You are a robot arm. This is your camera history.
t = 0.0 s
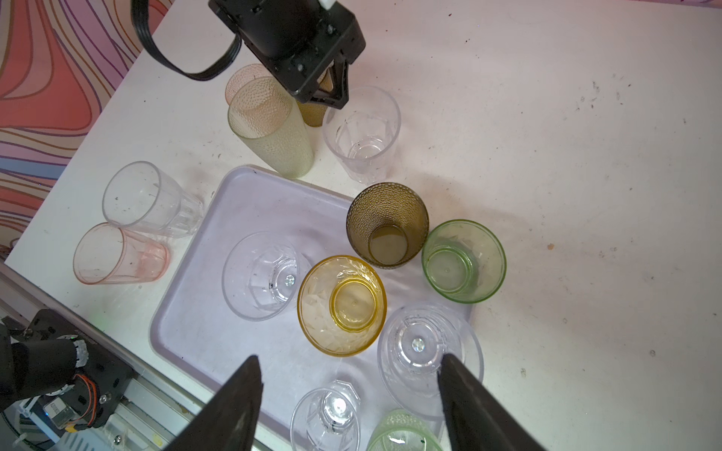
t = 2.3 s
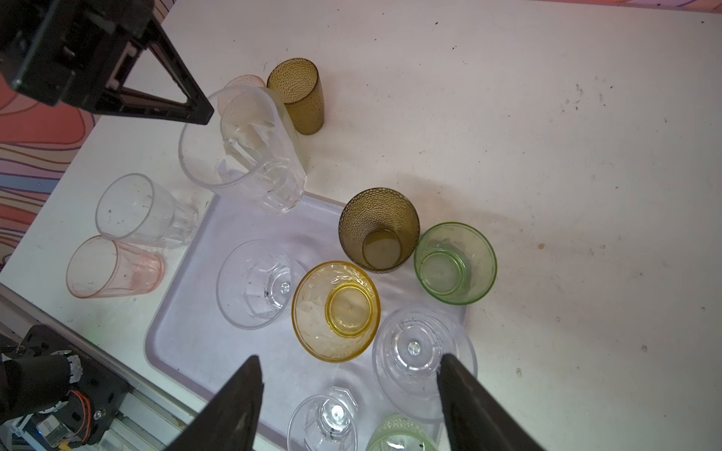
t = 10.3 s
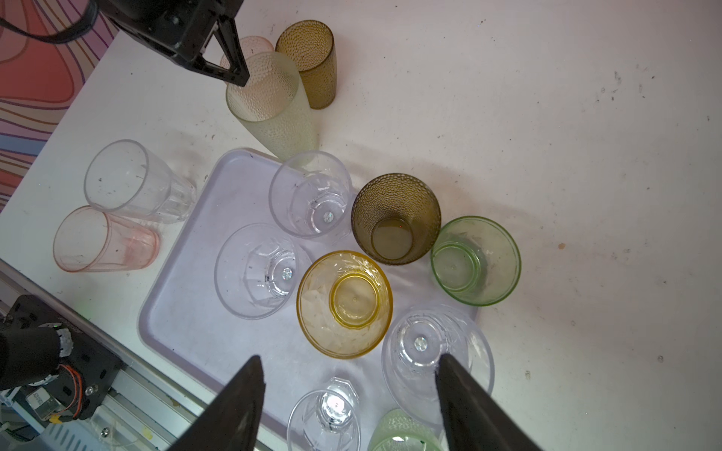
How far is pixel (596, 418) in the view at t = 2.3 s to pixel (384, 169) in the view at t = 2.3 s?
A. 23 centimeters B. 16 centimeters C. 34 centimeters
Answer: C
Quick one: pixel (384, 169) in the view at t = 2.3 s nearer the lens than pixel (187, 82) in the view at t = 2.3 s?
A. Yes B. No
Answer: B
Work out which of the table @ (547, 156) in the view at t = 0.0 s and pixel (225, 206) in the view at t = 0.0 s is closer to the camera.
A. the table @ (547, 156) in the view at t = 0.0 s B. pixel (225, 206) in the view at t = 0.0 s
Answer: A
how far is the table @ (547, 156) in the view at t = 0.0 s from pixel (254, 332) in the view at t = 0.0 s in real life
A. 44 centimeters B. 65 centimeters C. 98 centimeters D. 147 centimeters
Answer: A
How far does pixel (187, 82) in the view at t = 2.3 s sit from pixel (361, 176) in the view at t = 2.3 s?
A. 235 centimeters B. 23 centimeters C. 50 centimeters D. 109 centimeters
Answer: B
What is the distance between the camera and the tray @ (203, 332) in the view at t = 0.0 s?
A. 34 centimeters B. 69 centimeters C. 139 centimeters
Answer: A
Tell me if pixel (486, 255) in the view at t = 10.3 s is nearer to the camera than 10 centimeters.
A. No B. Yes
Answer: A
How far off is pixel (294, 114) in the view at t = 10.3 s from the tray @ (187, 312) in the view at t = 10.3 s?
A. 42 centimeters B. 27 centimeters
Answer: B
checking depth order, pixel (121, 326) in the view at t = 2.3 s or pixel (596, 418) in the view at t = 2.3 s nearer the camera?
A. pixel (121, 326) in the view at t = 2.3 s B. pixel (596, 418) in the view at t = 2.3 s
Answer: B
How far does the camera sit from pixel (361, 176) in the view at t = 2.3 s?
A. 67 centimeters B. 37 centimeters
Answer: B
